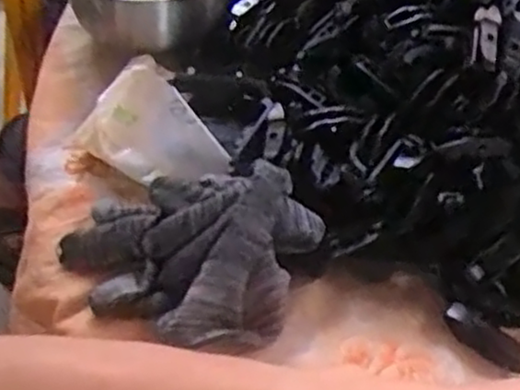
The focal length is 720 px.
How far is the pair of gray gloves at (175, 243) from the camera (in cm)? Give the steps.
Opposite edges: (58, 244), (320, 243)
True span ≈ 15.2 cm
Span in the image = sqrt((320 - 58)^2 + (244 - 243)^2) = 262 px
Distance from the camera = focal length * true span / span in the image = 720 * 15.2 / 262 = 41.8 cm
